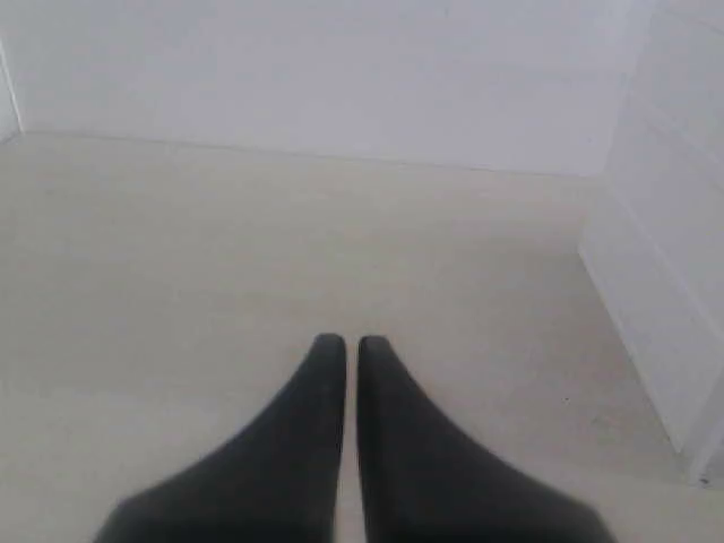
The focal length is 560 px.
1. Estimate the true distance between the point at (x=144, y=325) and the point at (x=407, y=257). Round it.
Approximately 21 cm.
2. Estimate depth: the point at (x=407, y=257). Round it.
Around 47 cm.
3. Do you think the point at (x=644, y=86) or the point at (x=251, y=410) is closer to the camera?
I'd say the point at (x=251, y=410).
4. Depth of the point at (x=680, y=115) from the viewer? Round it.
It's 33 cm away.
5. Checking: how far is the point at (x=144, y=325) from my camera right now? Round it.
About 38 cm.
